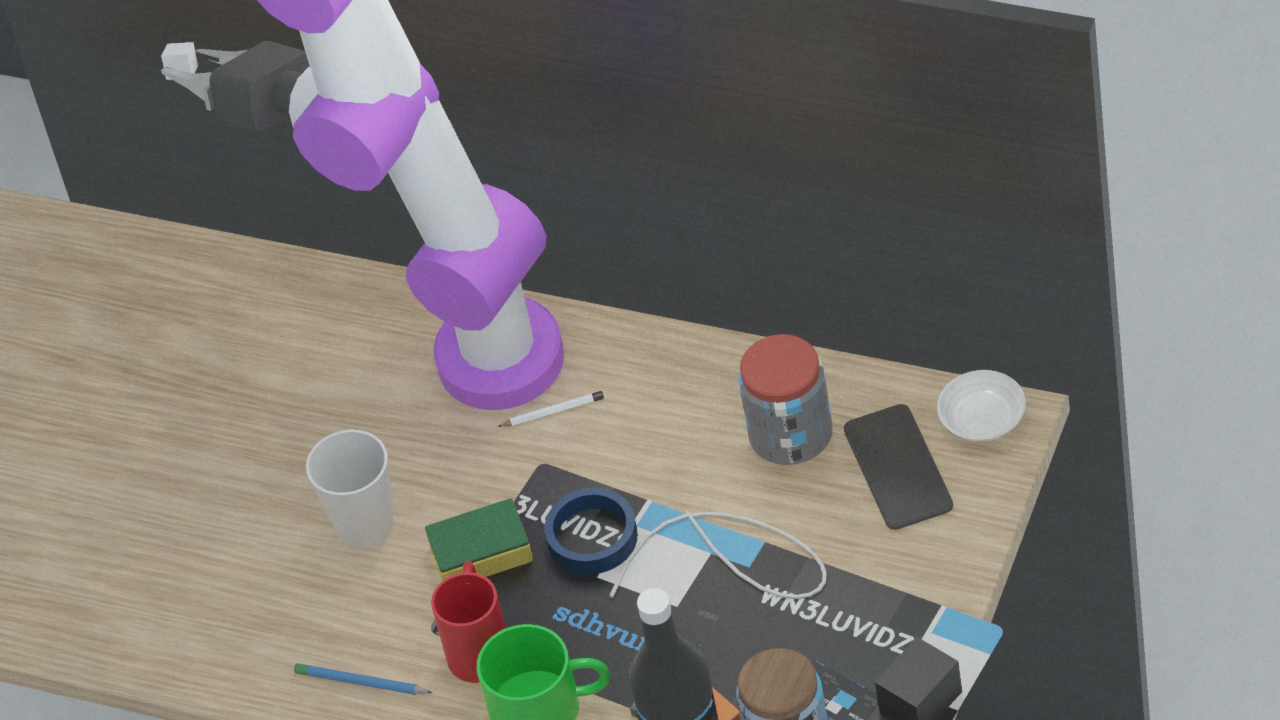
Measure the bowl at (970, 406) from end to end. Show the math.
Real size ≈ 9.0 cm
Edges: (937, 406), (1024, 406)
Apparent size = 1024 - 937 = 87 px
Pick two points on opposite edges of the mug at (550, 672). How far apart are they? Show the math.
Real size ≈ 13.3 cm
Edges: (477, 672), (609, 672)
Apparent size = 609 - 477 = 132 px
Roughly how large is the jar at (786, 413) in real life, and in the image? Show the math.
Real size ≈ 13.7 cm
Edges: (774, 335), (795, 463)
Apparent size = sqrt((795 - 774)^2 + (463 - 335)^2) = 130 px
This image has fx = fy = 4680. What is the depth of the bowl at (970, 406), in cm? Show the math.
Depth = focal length * real size / apparent size = 4680 * 9.0 / 87 = 484.1 cm
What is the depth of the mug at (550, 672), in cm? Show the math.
Depth = focal length * real size / apparent size = 4680 * 13.3 / 132 = 471.5 cm
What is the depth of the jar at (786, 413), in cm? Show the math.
Depth = focal length * real size / apparent size = 4680 * 13.7 / 130 = 493.2 cm
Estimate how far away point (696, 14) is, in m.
4.785
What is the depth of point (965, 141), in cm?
479.5
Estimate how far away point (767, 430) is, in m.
4.798
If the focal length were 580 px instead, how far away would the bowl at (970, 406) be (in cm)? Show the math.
Depth = focal length * real size / apparent size = 580 * 9.0 / 87 = 60.0 cm
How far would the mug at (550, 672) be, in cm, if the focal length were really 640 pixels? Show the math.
Depth = focal length * real size / apparent size = 640 * 13.3 / 132 = 64.5 cm
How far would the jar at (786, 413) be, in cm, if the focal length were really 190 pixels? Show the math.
Depth = focal length * real size / apparent size = 190 * 13.7 / 130 = 20.0 cm
